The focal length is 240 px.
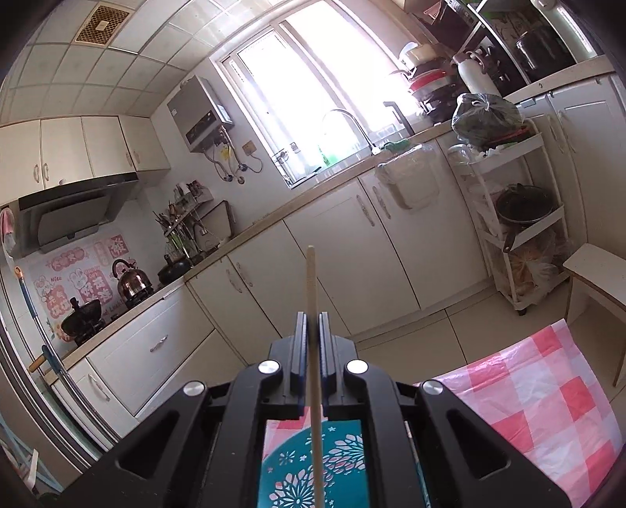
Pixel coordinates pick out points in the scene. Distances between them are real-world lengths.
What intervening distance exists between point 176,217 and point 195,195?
26.2 centimetres

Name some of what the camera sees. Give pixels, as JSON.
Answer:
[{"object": "single wooden chopstick", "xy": [313, 297]}, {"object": "teal basket", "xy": [346, 486]}]

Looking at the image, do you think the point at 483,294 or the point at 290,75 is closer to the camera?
the point at 483,294

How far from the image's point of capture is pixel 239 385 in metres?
0.070

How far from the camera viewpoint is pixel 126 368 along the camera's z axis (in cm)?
74.9

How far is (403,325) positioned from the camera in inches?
43.33

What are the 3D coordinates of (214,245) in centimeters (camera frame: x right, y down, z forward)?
(-70.1, -11.5, 162.1)

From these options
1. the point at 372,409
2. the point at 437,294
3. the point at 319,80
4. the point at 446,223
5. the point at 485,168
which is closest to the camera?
the point at 372,409

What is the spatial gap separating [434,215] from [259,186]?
115.2cm

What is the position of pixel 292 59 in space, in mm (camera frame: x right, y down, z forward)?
(-145, -1463, 1273)

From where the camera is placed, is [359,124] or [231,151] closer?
[359,124]

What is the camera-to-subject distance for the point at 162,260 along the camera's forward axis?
1748 mm

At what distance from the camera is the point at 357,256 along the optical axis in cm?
102.6

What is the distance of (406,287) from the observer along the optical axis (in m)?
1.023

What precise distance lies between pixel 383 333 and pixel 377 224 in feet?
1.829

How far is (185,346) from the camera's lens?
1.113 meters

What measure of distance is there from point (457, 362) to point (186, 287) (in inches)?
56.36

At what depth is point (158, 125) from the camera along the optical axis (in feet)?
5.127
